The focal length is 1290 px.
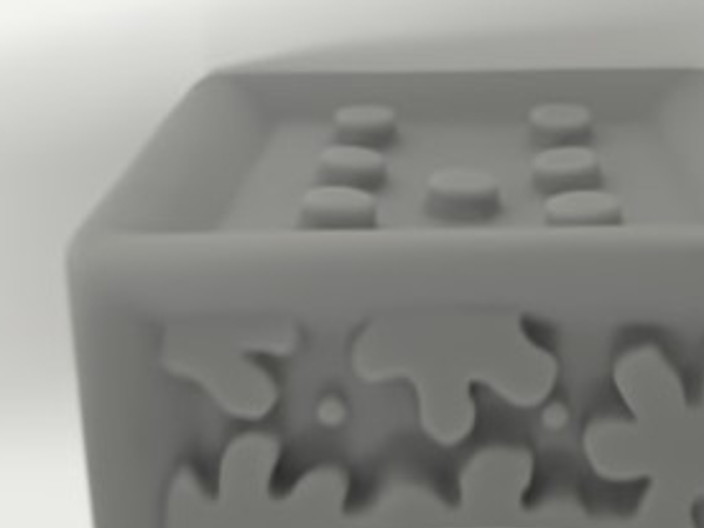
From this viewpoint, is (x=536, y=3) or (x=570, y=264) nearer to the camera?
(x=570, y=264)

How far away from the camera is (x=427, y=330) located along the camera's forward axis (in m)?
0.09

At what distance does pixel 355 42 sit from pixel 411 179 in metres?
0.03

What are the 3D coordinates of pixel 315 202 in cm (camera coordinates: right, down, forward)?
(-0.3, -0.5, 10.1)

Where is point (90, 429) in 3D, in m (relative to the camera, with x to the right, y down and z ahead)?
(-0.019, 0.012, 0.097)

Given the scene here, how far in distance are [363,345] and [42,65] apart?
6.5 centimetres

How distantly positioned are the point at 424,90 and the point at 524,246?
0.161 ft

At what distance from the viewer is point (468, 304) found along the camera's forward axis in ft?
0.30

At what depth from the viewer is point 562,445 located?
96mm

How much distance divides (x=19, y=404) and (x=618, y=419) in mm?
86

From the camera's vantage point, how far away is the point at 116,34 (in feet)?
0.46

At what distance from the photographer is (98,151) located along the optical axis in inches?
5.69

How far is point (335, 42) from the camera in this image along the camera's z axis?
0.14m

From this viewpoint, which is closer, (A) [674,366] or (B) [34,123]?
(A) [674,366]

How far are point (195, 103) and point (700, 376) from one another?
0.06 meters

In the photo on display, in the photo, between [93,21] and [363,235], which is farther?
[93,21]

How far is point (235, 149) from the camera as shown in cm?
12.1

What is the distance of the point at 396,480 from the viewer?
97mm

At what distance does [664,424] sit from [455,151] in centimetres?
3.9

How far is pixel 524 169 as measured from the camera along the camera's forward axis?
4.59 inches

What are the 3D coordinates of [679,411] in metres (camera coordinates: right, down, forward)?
(0.024, 0.011, 0.093)
